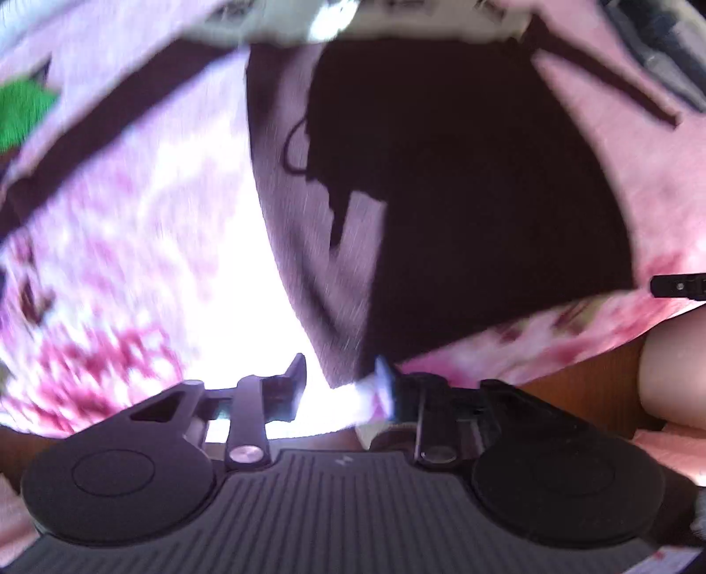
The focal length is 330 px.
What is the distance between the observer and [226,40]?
9.74 inches

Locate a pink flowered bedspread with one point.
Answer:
[110, 265]

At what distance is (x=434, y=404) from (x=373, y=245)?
192 millimetres

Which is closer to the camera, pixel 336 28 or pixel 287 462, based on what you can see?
pixel 287 462

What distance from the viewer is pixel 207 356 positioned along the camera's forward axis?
0.810 feet

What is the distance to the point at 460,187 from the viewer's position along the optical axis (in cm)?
27.2

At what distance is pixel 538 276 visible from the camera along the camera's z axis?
0.266m

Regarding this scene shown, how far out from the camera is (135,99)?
0.234 metres

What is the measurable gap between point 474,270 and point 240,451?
247 millimetres

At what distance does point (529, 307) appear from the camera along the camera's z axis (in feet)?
0.859

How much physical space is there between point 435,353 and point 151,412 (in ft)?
0.728

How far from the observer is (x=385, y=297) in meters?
0.260

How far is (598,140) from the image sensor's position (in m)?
0.287

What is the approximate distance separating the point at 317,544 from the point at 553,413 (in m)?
0.069

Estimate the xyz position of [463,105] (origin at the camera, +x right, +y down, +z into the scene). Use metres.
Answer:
(0.110, -0.171, 0.267)

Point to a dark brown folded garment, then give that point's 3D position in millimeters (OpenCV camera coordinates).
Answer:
(463, 199), at (103, -75, 272)

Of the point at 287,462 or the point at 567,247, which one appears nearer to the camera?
the point at 287,462

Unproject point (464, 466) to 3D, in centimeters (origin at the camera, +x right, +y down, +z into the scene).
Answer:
(2.4, 3.8, 5.8)
